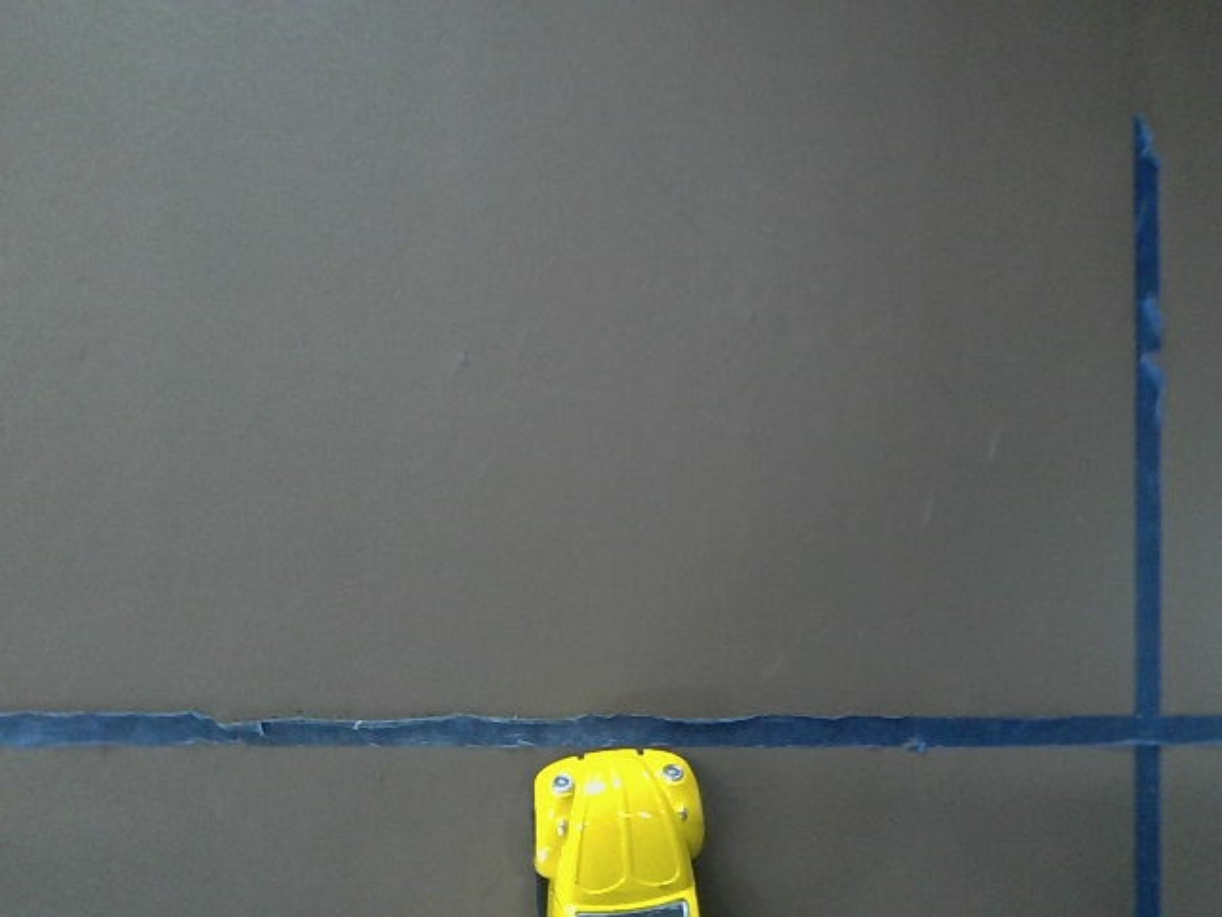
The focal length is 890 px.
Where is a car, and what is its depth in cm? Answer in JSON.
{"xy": [617, 810], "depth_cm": 24.0}
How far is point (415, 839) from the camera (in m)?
0.26
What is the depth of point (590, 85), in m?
0.27
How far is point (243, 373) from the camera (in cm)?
25.1
